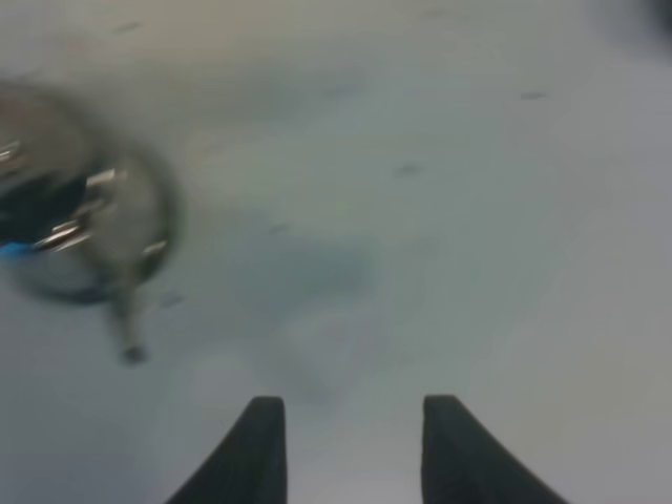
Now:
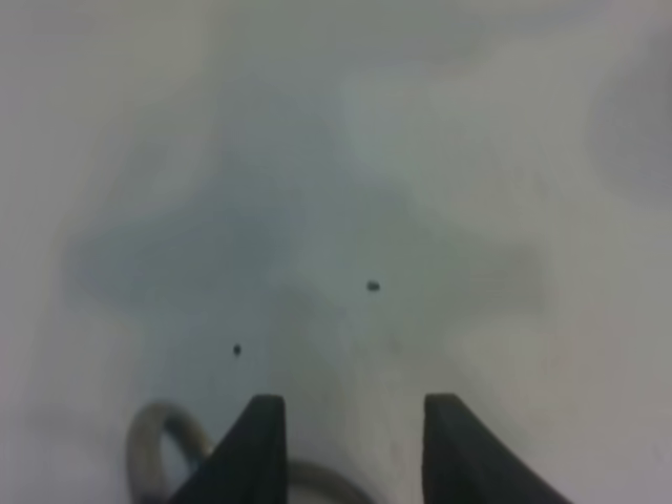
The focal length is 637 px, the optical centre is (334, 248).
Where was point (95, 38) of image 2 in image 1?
out of view
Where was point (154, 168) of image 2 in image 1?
out of view
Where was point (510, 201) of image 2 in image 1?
out of view
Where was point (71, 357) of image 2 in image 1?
out of view
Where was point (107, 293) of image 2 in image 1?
out of view
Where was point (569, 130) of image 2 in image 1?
out of view
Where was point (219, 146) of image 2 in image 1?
out of view
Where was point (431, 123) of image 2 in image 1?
out of view
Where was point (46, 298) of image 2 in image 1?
out of view
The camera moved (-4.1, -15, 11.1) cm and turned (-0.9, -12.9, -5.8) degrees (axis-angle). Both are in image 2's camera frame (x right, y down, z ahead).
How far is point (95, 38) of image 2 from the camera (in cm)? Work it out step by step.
In image 1: out of view, so can't triangulate
Depth ~ 30.0 cm
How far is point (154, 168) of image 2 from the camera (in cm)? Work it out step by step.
In image 1: out of view, so can't triangulate
Depth ~ 28.7 cm
